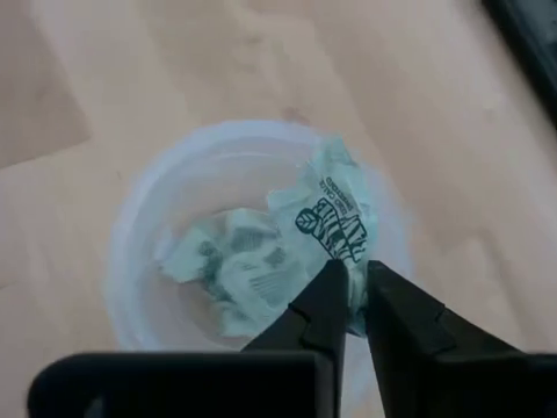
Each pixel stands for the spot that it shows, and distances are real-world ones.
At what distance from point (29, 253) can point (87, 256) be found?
0.021m

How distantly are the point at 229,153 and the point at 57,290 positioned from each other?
3.57 inches

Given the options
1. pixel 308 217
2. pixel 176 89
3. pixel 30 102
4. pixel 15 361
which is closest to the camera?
pixel 308 217

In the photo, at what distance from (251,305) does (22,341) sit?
8.9 cm

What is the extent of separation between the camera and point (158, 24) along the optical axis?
0.696ft

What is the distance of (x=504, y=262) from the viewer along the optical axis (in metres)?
0.238

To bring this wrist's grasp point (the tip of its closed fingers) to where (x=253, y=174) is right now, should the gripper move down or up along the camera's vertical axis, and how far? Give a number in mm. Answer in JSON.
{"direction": "up", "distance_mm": 35}

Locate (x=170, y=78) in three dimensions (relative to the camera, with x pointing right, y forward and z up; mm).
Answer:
(-57, 205, 69)

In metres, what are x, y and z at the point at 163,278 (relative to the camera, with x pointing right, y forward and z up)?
(-0.051, 0.172, -0.031)

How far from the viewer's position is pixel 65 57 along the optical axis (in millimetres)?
192

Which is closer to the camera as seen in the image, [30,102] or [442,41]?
[30,102]

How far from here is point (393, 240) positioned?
0.713 feet

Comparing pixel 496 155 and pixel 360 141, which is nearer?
pixel 360 141

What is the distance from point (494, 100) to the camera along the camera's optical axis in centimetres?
27.9

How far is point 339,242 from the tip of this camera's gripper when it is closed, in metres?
0.013

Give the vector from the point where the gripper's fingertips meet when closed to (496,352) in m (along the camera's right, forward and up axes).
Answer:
(0.012, -0.054, -0.003)

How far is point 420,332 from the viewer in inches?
2.45

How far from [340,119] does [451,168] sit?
86 mm

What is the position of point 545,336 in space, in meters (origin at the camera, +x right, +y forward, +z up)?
(0.178, 0.231, -0.085)

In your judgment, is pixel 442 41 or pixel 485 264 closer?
pixel 485 264

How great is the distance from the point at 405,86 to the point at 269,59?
0.321ft

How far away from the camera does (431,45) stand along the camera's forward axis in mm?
275

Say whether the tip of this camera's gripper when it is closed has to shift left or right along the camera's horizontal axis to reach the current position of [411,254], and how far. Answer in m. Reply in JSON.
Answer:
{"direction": "right", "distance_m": 0.058}

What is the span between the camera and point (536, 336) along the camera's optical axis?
229 millimetres

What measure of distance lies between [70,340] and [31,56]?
5.21 inches

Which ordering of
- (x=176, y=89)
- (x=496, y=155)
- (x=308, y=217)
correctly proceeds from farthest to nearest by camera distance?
(x=496, y=155)
(x=176, y=89)
(x=308, y=217)

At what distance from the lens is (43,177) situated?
17.5cm
